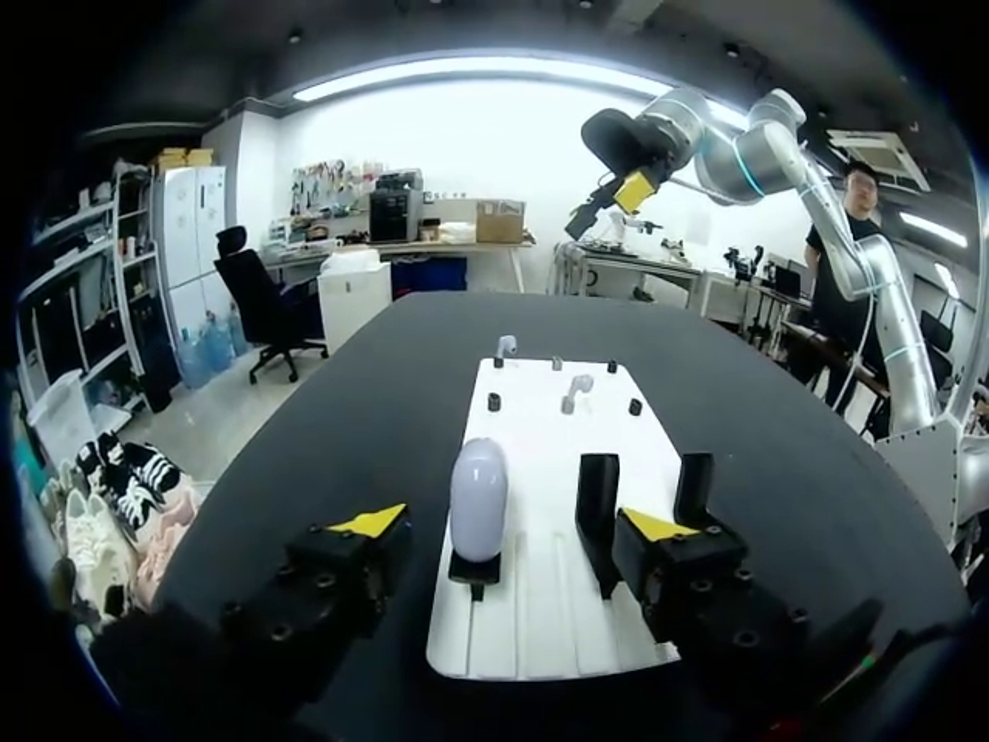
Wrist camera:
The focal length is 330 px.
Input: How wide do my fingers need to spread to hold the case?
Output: Close to 2.2 centimeters.
